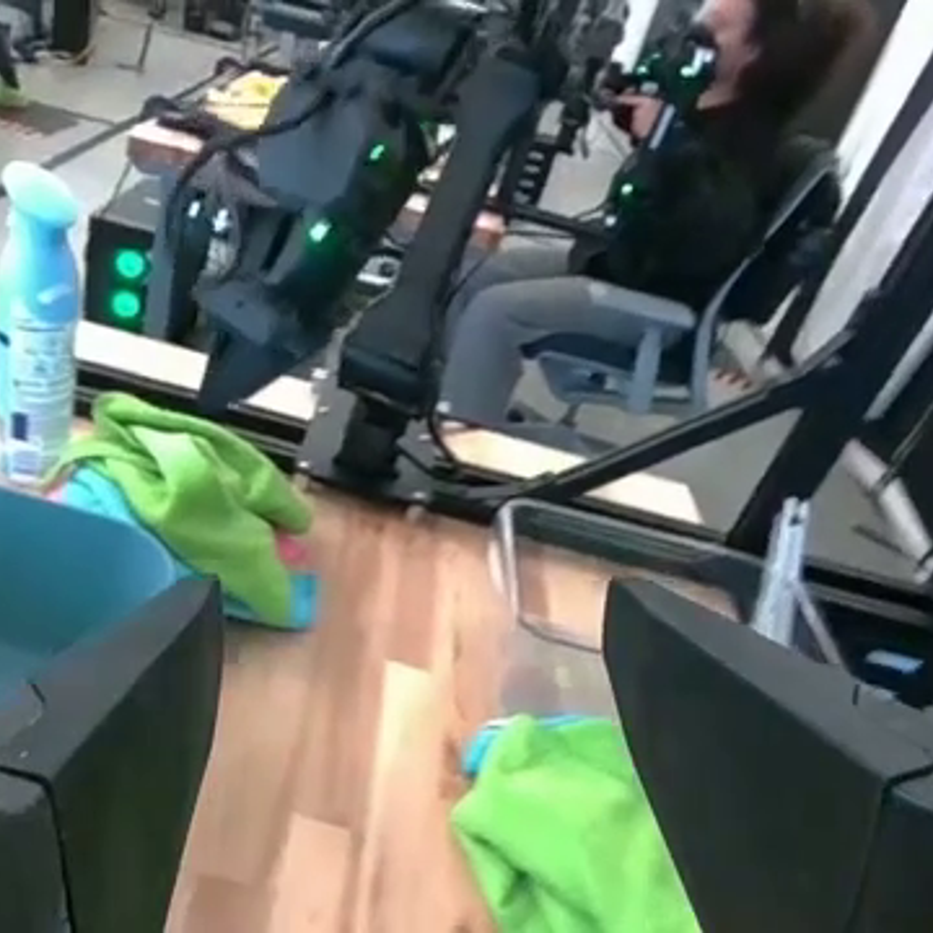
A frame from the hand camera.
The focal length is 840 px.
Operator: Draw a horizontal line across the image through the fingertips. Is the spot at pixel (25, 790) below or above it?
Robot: In the image, the spot at pixel (25, 790) is below the fingertips.
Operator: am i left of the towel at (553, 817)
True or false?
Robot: True
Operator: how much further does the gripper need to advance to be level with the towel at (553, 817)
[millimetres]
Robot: Only counting the approach direction, the towel at (553, 817) is forward of the fingertip plane by 290 millimetres.
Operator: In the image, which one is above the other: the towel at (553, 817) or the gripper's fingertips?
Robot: In the image, the gripper's fingertips are above the towel at (553, 817).
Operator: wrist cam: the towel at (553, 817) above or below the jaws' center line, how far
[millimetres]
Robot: Viewed through the wrist-mounted camera, the towel at (553, 817) is displaced vertically from the gripper's boresight by 296 millimetres down.
